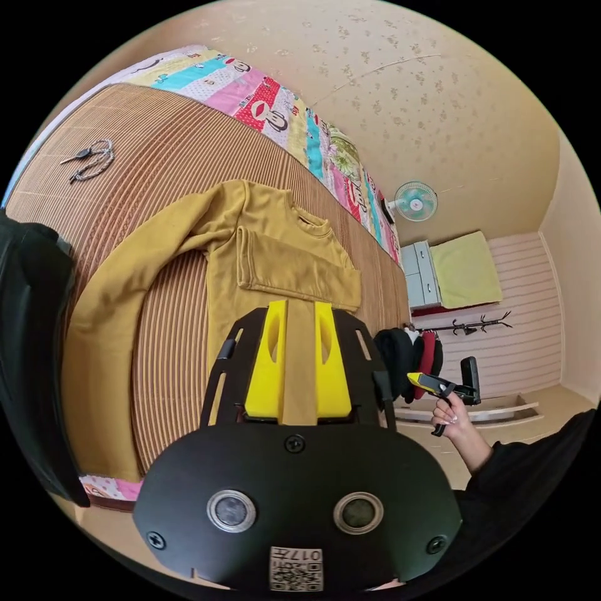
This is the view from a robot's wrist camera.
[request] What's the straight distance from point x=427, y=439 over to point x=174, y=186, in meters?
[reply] 2.288 m
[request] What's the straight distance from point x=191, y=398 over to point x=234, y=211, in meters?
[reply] 0.337 m
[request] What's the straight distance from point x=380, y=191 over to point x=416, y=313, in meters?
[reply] 1.736 m
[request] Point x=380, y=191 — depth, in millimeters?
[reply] 1419 mm
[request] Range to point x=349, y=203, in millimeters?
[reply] 824 mm
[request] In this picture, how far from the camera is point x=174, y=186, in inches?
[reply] 9.1 in
